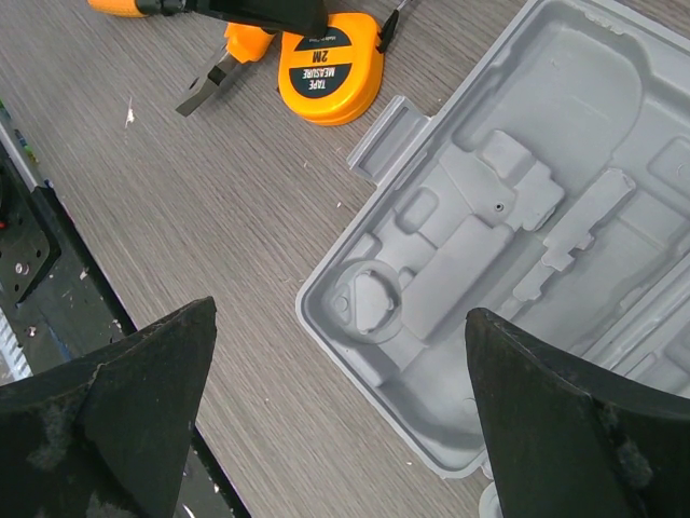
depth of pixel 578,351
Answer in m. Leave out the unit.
0.197

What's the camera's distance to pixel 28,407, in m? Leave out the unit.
0.066

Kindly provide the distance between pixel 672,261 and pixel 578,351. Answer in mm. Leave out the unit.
51

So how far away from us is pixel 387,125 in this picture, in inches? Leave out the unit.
8.5

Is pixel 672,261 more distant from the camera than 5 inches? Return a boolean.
True

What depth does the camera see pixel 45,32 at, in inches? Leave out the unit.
16.3

